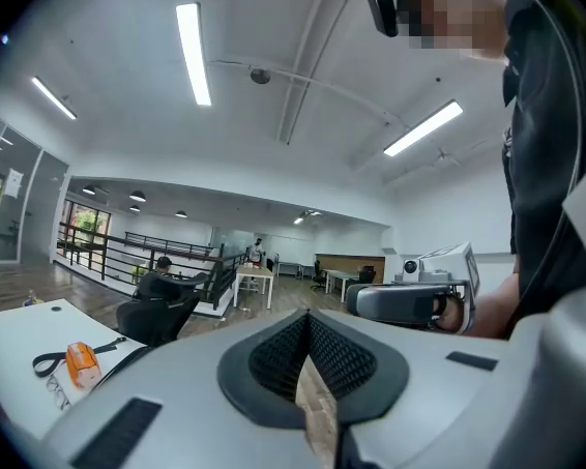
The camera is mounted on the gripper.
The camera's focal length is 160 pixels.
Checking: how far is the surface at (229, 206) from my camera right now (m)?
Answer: Approximately 5.65m.
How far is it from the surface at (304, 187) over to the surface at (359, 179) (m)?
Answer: Approximately 1.36m.
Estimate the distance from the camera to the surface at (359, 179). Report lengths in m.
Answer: Approximately 3.21m.
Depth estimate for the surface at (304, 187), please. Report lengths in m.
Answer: Approximately 2.87m.
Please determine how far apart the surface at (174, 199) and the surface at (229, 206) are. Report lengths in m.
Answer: Approximately 2.16m.
